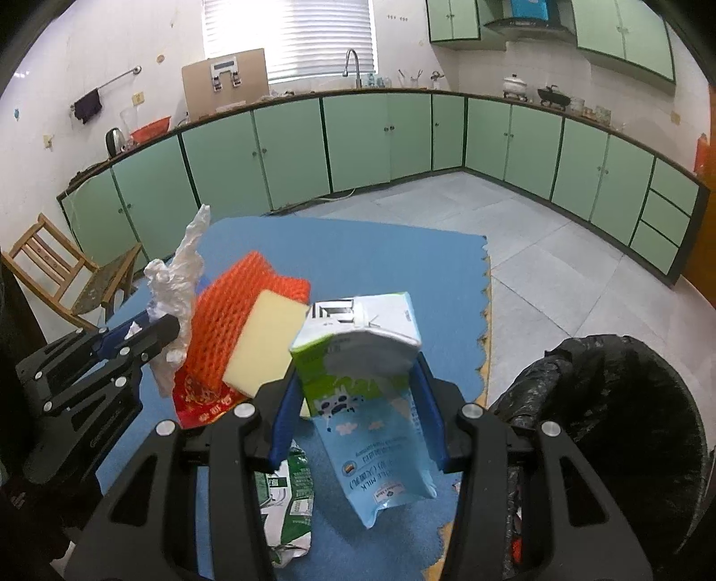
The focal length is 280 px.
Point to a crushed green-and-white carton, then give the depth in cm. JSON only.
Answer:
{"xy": [286, 504], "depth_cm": 14.9}

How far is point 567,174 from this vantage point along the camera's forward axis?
1406 millimetres

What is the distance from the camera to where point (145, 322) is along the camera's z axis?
5.58 inches

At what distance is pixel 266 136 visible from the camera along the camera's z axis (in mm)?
1367

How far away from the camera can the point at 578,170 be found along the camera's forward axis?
1304 millimetres

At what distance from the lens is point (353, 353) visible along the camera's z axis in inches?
4.08

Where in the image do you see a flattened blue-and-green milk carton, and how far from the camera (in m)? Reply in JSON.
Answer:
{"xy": [363, 384], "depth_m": 0.110}

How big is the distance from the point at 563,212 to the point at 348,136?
165.2cm

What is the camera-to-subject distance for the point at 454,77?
2.14 metres

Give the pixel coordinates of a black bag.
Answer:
(627, 402)

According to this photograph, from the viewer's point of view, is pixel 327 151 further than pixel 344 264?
Yes

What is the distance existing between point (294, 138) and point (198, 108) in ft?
2.23

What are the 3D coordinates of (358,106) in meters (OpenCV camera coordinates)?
(-0.011, -1.223, 1.507)

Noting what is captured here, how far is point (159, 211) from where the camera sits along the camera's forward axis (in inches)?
48.91

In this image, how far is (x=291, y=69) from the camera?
1.53 m

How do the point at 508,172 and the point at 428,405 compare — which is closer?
the point at 428,405

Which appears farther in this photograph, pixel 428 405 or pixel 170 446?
pixel 428 405

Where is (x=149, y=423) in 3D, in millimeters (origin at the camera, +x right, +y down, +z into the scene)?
(-227, 142, 204)

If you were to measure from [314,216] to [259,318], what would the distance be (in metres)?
1.58

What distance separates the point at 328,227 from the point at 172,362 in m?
0.37
